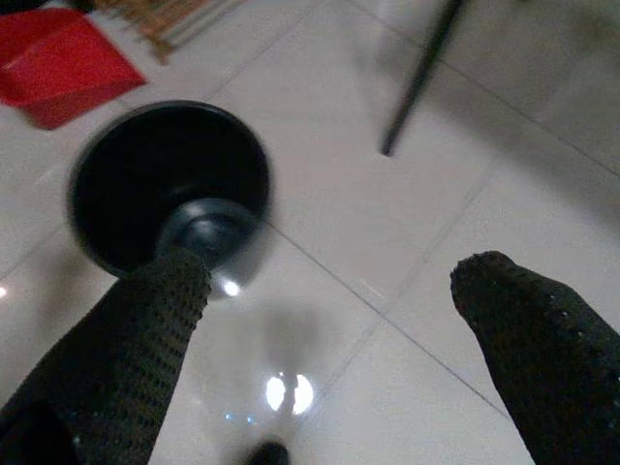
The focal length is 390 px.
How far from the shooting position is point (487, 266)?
0.088 m

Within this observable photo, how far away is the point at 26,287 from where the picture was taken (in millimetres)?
684

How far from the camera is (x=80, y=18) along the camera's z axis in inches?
33.52

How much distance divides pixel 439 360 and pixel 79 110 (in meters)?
0.838

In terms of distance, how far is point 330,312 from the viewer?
68.7 cm

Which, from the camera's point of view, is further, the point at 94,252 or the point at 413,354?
the point at 413,354

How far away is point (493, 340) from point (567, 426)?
2.3cm

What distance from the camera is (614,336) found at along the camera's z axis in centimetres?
6.3

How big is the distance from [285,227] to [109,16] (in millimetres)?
632

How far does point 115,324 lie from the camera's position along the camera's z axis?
0.068 m

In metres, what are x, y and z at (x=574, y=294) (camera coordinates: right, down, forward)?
(0.050, 0.012, 0.073)

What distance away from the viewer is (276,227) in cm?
73.3

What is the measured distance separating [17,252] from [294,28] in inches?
27.97

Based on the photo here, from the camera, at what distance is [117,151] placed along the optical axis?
1.751 ft

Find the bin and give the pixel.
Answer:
[170,185]

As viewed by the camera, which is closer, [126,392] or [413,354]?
[126,392]

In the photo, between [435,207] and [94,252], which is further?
[435,207]

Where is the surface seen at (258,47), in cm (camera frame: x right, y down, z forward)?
(-11.1, -39.3, 85.6)
